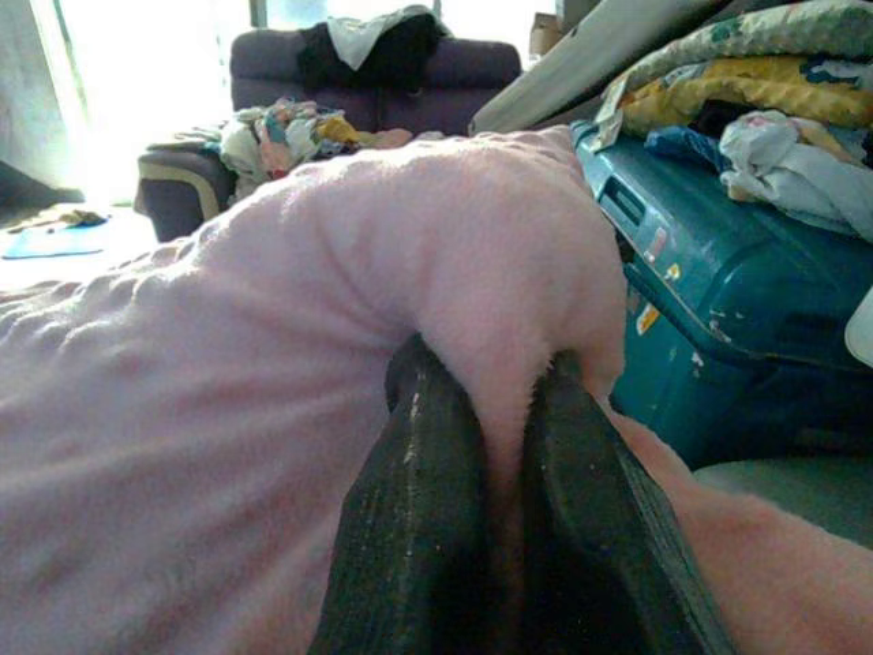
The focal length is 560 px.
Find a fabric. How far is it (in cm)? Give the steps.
Location: (823, 190)
Opposite edges: (788, 214), (818, 126)
Apparent span = sqrt((818 - 788)**2 + (214 - 126)**2) = 93 px
Physical span ~ 10.4 cm
Depth = focal length * physical span / apparent span = 560 * 10.4 / 93 = 62.6 cm
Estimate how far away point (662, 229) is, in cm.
66.4
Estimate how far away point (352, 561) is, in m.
0.06
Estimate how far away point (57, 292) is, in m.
0.16
